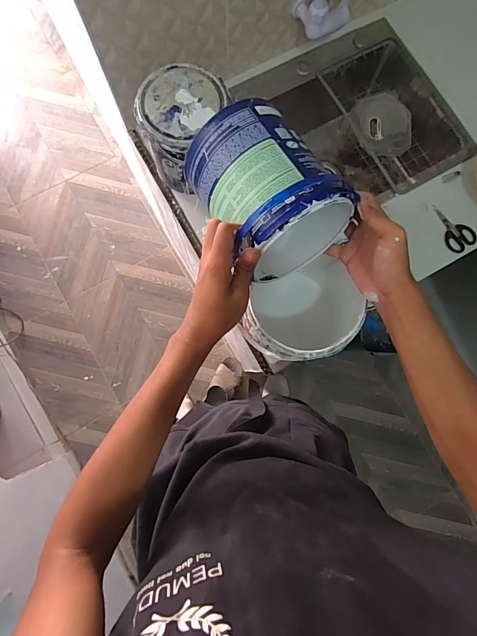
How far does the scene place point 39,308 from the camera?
1.565m

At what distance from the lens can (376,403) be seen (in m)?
1.480

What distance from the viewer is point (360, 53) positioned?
817 mm

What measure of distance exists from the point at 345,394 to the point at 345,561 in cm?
132.6

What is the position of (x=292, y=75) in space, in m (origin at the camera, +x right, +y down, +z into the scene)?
(0.124, -0.557, 0.799)

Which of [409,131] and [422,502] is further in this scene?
[422,502]

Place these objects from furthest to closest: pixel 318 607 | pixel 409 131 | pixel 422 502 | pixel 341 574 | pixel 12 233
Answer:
pixel 12 233, pixel 422 502, pixel 409 131, pixel 341 574, pixel 318 607

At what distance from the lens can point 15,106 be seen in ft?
5.666

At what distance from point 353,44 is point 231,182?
0.718 metres

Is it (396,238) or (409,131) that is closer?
(396,238)

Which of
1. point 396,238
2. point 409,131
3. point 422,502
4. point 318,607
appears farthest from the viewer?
point 422,502

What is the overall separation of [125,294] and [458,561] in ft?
4.961

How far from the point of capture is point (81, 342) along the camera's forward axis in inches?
60.57

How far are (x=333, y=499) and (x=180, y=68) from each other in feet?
2.254

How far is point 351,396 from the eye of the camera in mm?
1522

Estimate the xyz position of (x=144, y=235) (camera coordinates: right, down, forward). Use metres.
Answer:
(-0.433, -0.380, 1.625)

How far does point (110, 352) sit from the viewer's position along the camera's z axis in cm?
153.6

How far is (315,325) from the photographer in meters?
0.746

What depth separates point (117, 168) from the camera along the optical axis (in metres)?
1.696

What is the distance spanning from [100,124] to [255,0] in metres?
1.348

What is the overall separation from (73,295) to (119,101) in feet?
3.501

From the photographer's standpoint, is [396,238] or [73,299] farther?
[73,299]

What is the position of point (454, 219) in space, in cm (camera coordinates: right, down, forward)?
(47.0, -21.5, 75.8)
